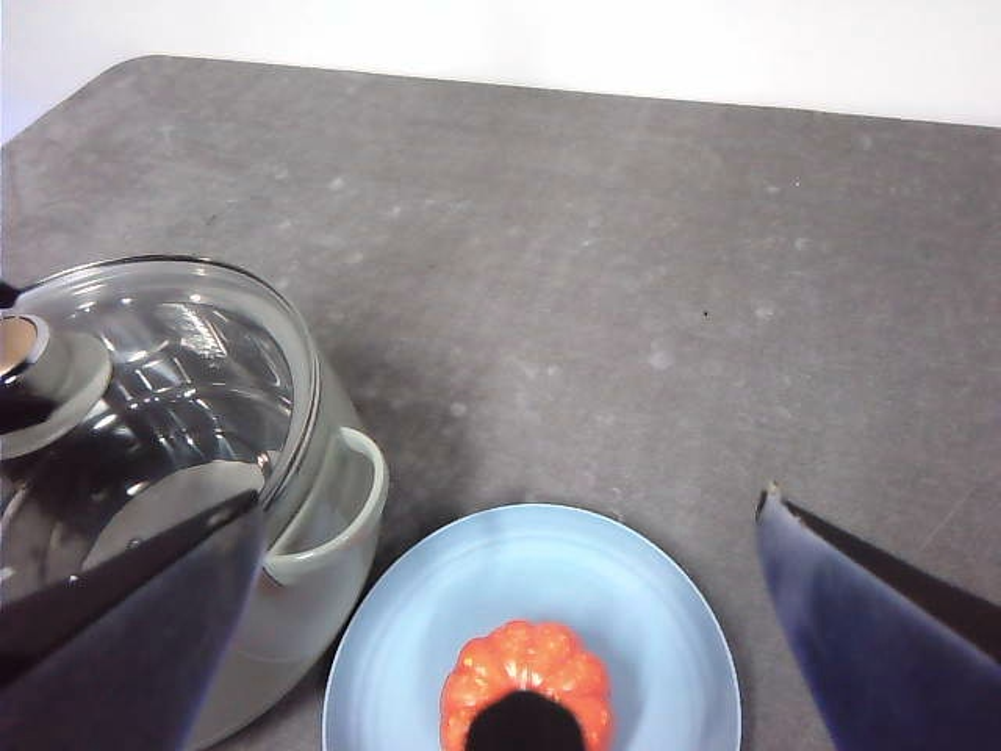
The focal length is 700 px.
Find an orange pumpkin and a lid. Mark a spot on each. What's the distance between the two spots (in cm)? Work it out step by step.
Orange pumpkin: pixel (543, 657), depth ≈ 31.6 cm
Lid: pixel (161, 376), depth ≈ 42.4 cm
Gap in the image plane ≈ 25.7 cm
Depth gap = 42.4 - 31.6 = 10.8 cm
Straight-line distance = √(gap in the image plane² + depth gap²) = √(25.7² + 10.8²) = 27.9 cm
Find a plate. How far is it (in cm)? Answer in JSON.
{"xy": [534, 562], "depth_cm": 40.2}
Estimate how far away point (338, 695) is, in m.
0.35
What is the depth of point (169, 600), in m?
0.10
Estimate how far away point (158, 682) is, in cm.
9.5
